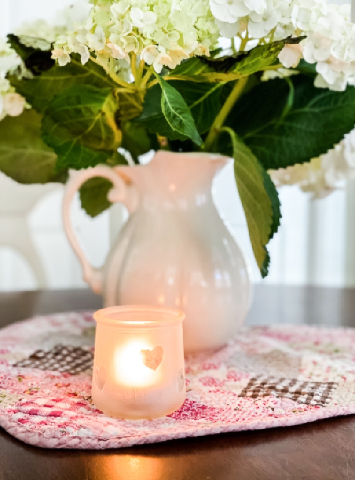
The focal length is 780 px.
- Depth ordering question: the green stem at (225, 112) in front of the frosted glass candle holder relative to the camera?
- No
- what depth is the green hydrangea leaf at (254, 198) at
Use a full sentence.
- The camera sees the green hydrangea leaf at (254, 198) at a depth of 644mm.
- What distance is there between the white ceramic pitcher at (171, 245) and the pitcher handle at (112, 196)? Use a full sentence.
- Measured point to point, the white ceramic pitcher at (171, 245) and the pitcher handle at (112, 196) are 80mm apart.
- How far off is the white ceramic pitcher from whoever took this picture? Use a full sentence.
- In camera coordinates, the white ceramic pitcher has a depth of 692mm.
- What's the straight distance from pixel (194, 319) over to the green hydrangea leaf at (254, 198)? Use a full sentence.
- The segment joining pixel (194, 319) and the green hydrangea leaf at (254, 198) has a length of 120mm.
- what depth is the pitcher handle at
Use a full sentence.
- The depth of the pitcher handle is 727mm.
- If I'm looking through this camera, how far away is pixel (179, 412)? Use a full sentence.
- In camera coordinates, pixel (179, 412) has a depth of 571mm.
